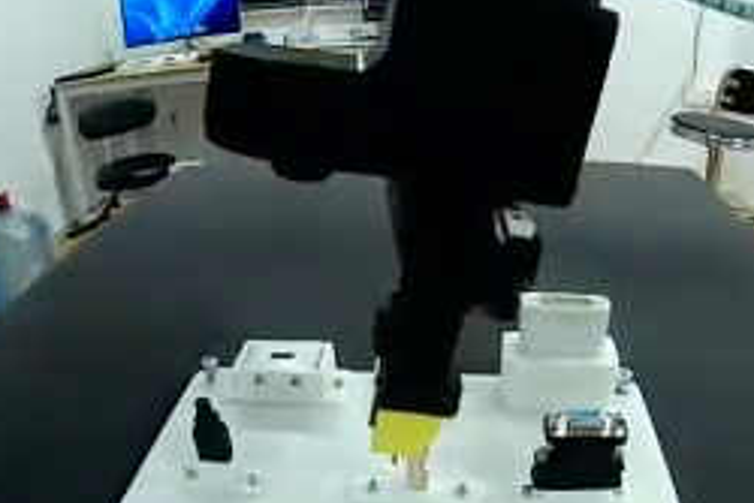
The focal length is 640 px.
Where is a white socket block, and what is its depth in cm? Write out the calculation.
Position in the image: (565, 326)
Edge pixels: (519, 324), (607, 329)
Span in the image = sqrt((607 - 519)**2 + (329 - 324)**2) = 88 px
Physical span ~ 4.5 cm
Depth = focal length * physical span / span in the image = 640 * 4.5 / 88 = 32.7 cm
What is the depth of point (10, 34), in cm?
201.8
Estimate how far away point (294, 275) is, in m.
0.497
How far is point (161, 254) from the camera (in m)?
0.548
